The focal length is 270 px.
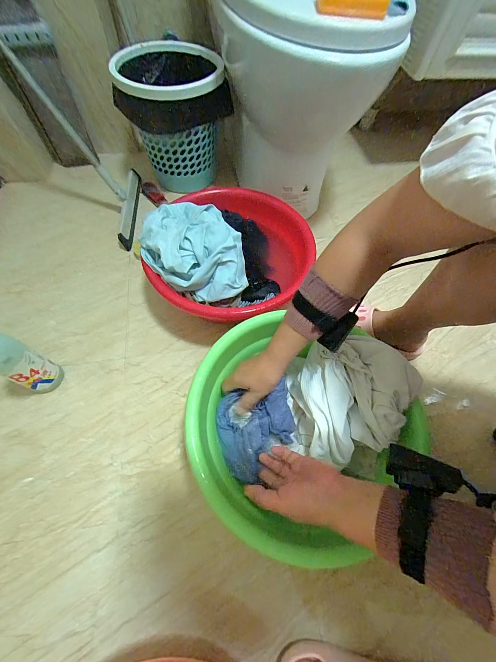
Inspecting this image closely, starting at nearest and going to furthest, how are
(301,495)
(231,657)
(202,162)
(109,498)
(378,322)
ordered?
(301,495)
(231,657)
(109,498)
(378,322)
(202,162)

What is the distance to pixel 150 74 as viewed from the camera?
2.263ft

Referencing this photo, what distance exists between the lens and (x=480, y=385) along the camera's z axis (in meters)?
0.58

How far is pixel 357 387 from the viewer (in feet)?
1.42

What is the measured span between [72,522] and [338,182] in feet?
3.57

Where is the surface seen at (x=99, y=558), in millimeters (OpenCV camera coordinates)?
(-232, 356, 421)

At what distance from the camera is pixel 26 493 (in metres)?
0.46

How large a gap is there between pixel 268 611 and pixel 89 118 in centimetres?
120.3

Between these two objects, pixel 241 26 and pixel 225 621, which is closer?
pixel 225 621

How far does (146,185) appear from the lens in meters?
0.80

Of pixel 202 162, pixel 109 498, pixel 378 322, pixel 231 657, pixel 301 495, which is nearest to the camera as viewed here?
pixel 301 495

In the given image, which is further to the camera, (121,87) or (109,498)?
(121,87)

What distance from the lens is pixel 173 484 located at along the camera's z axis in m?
0.47

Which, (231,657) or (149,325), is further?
(149,325)

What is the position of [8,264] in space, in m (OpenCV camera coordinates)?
(-0.590, -0.164, 0.663)

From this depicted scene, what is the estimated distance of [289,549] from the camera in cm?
33.2

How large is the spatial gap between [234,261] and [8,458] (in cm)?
54.1

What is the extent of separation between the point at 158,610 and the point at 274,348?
0.42 meters

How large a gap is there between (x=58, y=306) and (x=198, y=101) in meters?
0.57

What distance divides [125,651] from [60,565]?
0.492 feet

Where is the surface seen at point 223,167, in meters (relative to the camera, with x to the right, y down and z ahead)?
(-0.072, -0.479, 0.790)

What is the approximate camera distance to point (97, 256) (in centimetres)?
70.3

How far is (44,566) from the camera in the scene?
414mm
